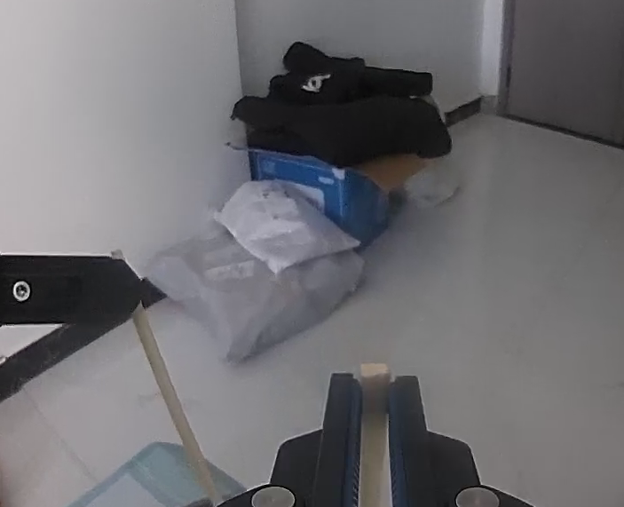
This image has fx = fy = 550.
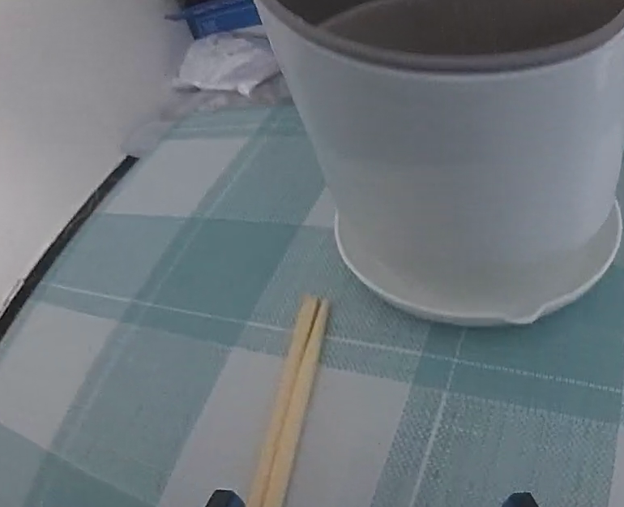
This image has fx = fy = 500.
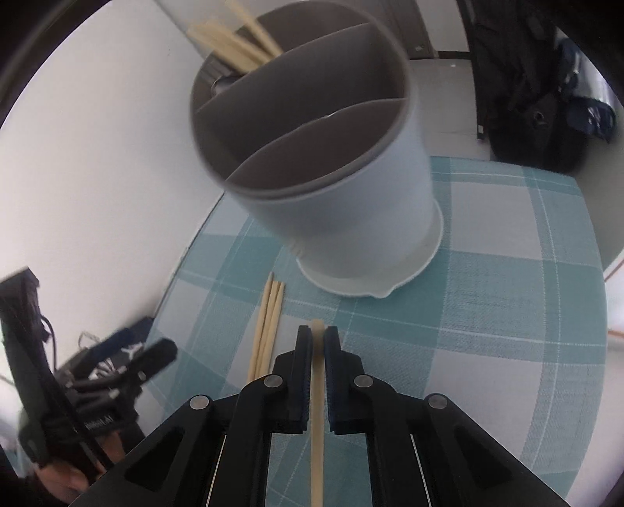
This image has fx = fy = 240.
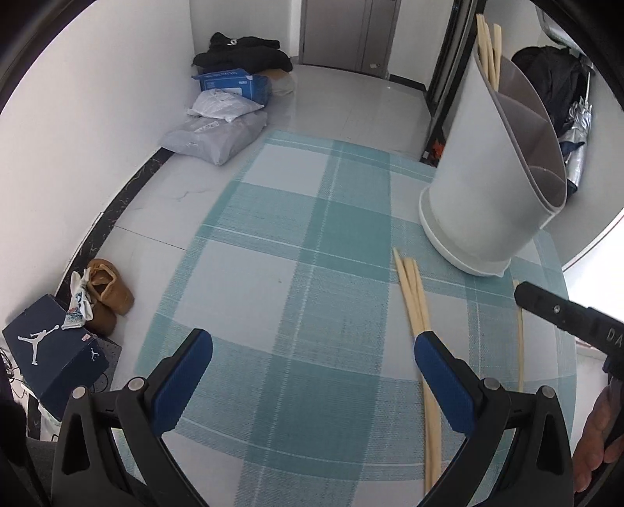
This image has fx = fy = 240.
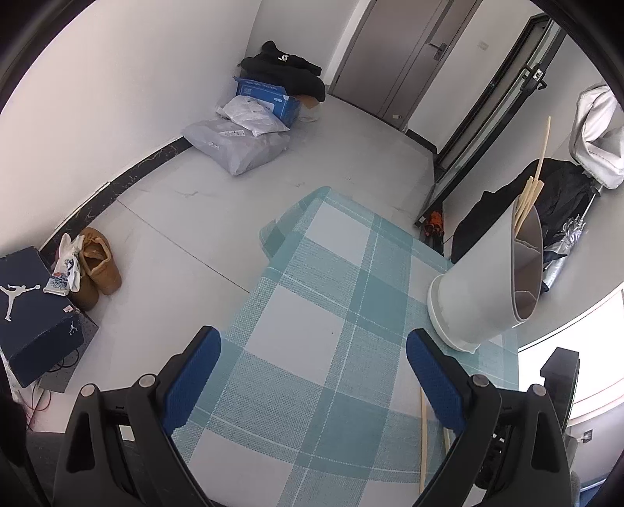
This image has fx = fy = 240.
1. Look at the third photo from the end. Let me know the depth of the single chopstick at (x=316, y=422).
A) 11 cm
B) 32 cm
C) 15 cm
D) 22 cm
A)
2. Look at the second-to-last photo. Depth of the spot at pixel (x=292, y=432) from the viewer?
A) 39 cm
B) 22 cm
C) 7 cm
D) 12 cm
D)
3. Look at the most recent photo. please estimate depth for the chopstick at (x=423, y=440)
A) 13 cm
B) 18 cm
B)
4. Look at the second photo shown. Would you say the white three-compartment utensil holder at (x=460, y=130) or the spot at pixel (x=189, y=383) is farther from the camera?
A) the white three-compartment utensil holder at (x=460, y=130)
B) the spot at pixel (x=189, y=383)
B)
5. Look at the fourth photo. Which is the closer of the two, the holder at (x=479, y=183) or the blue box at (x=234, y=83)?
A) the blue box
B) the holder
B)
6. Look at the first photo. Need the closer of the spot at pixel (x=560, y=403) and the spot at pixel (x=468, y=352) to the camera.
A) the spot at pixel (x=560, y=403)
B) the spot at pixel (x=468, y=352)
A)
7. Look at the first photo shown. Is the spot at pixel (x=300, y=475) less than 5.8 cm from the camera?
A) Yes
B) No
B)
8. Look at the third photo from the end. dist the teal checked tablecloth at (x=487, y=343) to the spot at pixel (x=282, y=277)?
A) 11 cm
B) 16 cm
B)
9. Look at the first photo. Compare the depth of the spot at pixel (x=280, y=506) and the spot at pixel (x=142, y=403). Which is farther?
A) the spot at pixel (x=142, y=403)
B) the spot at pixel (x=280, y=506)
A)
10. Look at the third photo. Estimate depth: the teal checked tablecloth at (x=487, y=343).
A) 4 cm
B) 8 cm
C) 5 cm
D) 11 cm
D)
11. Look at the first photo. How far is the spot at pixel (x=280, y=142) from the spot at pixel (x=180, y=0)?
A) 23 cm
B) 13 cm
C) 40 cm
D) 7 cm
C)
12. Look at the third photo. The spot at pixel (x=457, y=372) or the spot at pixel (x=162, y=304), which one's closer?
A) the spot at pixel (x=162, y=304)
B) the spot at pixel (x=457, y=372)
B)
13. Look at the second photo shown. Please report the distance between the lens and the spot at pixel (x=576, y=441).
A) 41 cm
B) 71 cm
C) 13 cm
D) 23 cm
C)
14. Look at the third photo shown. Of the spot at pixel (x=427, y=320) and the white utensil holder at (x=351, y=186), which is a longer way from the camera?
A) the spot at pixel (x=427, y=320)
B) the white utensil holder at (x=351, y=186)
A)
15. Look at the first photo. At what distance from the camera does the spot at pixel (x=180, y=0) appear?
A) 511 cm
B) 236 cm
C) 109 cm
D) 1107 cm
C)
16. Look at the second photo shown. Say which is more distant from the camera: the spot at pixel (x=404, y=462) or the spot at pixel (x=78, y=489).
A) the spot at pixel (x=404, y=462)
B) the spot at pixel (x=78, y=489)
B)
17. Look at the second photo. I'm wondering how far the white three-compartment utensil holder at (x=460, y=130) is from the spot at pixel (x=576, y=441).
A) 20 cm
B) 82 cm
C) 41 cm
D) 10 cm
D)
